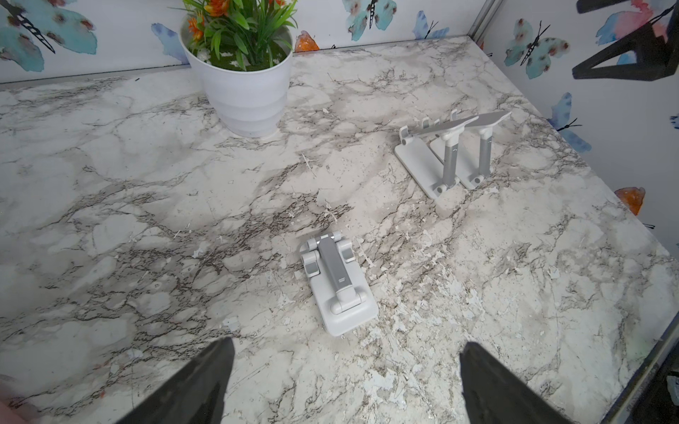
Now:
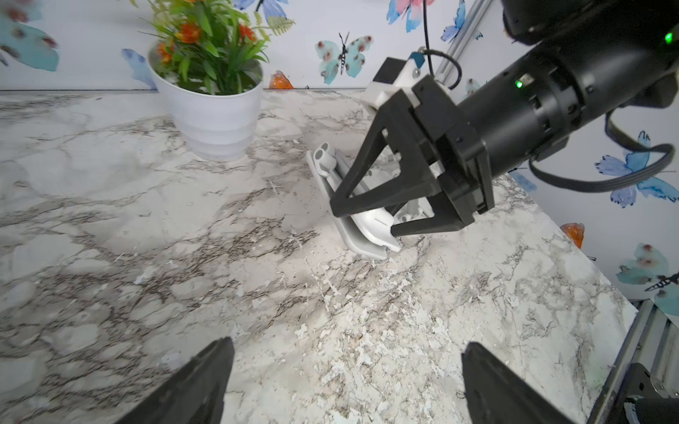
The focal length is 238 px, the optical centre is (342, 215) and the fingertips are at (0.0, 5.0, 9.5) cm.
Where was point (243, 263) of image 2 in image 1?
[284, 237]
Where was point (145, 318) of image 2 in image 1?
[205, 287]
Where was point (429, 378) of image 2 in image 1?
[461, 345]
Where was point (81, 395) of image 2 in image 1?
[165, 349]
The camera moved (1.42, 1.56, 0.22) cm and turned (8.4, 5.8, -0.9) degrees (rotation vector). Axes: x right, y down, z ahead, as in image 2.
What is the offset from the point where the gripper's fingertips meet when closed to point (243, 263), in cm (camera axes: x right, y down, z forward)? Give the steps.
Match in image 1: (284, 237)
Lens distortion: small
Without the rotation = (284, 237) rotated by (-8.4, -5.8, 0.9) degrees = (255, 273)
Parallax in x = 255 - 243 = 12 px
Pixels from centre = 255 - 342 = -87 px
Depth = (focal length · move right - pixels from centre · move ahead) / parallax = (238 · 1.42 - (-87) · 0.22) / 12 = (337.96 - (-19.14)) / 12 = 357.1 / 12 = 29.8 cm
Right of the camera ≈ -12.4 cm
Down from the camera ≈ 5.5 cm
From the fingertips = (right, down, depth) - fingertips = (-12.4, 5.5, 29.8) - (0.0, 5.0, 9.5) = (-12.4, 0.5, 20.3) cm
Is that point where the fingertips would close? no
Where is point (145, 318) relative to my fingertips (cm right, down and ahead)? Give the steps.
Match in image 1: (205, 287)
Lens distortion: small, but non-square pixels can throw off triangulation
Depth ≈ 24.1 cm
Right of the camera ≈ -20.0 cm
Down from the camera ≈ 9.7 cm
From the fingertips = (right, down, depth) - fingertips = (-20.0, 9.7, 24.1) - (0.0, 5.0, 9.5) = (-20.0, 4.7, 14.6) cm
Is that point where the fingertips would close? no
